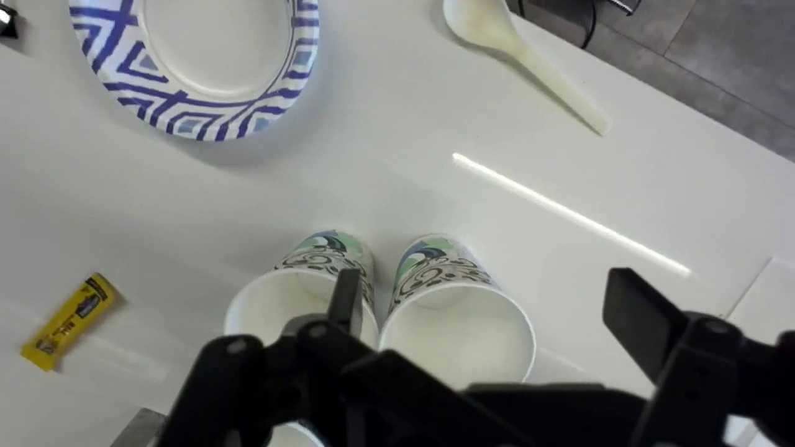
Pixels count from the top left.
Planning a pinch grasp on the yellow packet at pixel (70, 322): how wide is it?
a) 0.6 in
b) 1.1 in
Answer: b)
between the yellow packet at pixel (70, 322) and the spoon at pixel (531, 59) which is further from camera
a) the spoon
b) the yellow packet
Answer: b)
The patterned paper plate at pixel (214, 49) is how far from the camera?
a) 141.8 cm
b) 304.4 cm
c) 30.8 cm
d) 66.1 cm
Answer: c)
